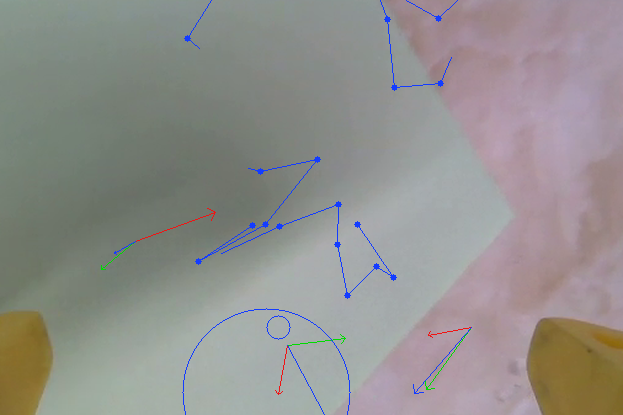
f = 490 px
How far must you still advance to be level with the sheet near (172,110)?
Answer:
Approx. 4.2 centimetres
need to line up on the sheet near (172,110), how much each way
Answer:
Left by 2.9 centimetres / up by 3.2 centimetres
